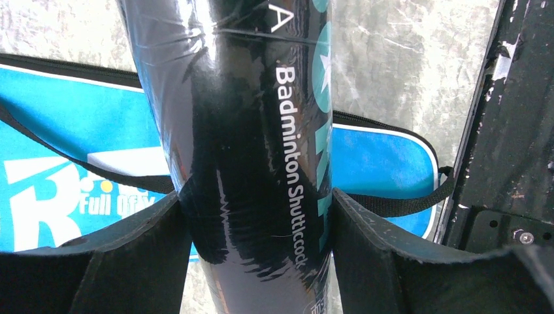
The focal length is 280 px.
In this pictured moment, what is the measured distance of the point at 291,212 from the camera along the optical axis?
101 mm

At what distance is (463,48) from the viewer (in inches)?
8.86

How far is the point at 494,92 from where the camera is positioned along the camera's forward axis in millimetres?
224

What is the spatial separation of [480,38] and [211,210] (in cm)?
25.1

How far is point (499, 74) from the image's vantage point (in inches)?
8.76

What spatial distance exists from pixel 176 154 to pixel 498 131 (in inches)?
9.92

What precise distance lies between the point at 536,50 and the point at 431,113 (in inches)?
3.49

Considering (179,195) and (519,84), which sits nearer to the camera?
(179,195)

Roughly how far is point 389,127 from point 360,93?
0.124ft

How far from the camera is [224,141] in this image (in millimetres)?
85

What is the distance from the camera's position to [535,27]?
21.7 centimetres

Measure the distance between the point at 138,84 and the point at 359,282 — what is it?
239 millimetres

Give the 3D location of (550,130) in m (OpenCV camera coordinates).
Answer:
(0.217, -0.022, 0.221)

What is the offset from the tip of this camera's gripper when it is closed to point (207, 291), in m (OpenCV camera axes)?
(-0.060, 0.109, 0.118)

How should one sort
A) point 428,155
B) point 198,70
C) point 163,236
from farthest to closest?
point 428,155 > point 163,236 > point 198,70

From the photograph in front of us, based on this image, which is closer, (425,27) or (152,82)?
(152,82)

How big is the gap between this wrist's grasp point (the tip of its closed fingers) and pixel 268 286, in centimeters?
4.9

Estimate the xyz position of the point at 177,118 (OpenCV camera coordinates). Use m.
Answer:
(-0.030, -0.012, 0.086)

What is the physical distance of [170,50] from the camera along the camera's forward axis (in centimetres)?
7.6

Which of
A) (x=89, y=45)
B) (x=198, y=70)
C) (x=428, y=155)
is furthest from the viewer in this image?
(x=89, y=45)

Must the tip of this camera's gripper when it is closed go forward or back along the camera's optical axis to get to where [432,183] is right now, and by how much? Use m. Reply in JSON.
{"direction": "forward", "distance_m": 0.068}

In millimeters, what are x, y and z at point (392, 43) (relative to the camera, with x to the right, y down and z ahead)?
(96, -95, 231)

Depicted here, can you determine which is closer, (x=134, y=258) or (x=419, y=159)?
(x=134, y=258)

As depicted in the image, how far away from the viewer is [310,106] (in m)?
0.089

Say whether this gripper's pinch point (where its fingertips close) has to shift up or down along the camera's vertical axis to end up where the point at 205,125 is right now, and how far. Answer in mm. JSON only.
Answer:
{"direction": "up", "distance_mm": 27}

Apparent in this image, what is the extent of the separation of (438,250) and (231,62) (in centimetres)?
7.2

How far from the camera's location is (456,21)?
0.734 feet
